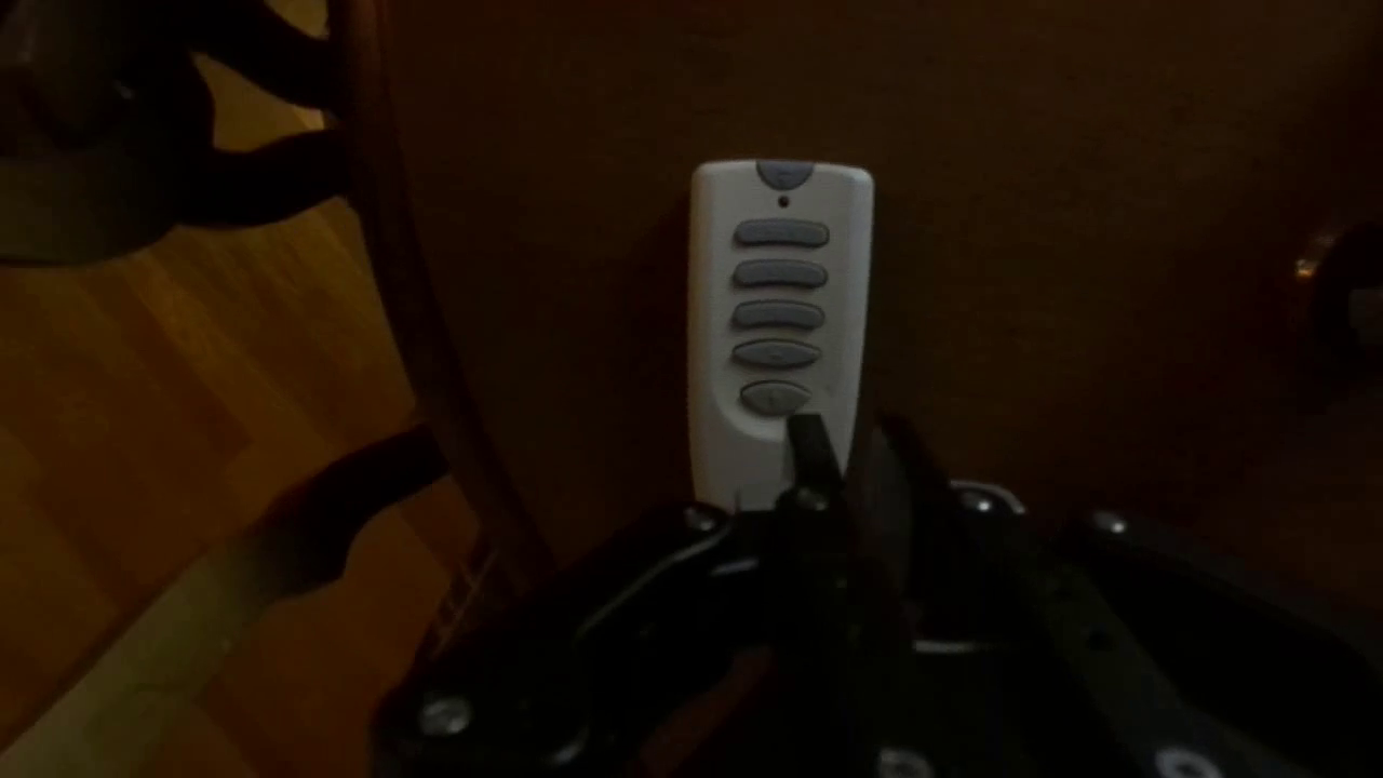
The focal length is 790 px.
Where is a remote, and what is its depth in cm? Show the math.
Location: (780, 212)
Endpoints: (688, 332), (864, 339)
Apparent span = √((864 − 688)² + (339 − 332)²) = 176 px
Real span ≈ 4.4 cm
Depth = focal length × real span / apparent span = 790 × 4.4 / 176 = 19.8 cm
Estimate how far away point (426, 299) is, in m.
0.243
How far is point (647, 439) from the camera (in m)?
0.251
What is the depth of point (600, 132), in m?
0.232
